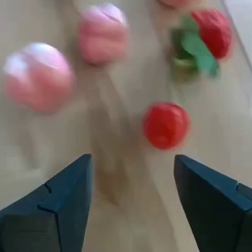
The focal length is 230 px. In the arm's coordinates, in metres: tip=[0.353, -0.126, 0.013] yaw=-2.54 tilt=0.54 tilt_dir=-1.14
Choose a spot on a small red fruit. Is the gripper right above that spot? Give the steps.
Small red fruit: pixel (165, 125)
Going straight down, the gripper lands at: (132, 163)
Error right in the image ~ 0.014 m
Error up in the image ~ 0.019 m
Image right, in the arm's axes = (cos(yaw), sin(yaw)) = (cos(-2.54), sin(-2.54)) = (-0.824, -0.566)
Image up, in the arm's axes = (-sin(yaw), cos(yaw)) = (0.566, -0.824)
Move = error right * image right + error up * image up = 0.014 * (-0.824, -0.566) + 0.019 * (0.566, -0.824) = (-0.001, -0.024) m
Goal = tip + move = (0.353, -0.126) + (-0.001, -0.024) = (0.352, -0.150) m
Distance to move = sqrt((-0.001)**2 + (-0.024)**2) = 0.024 m
Lined up (within 0.02 m)? 0.024 >= 0.02, so no
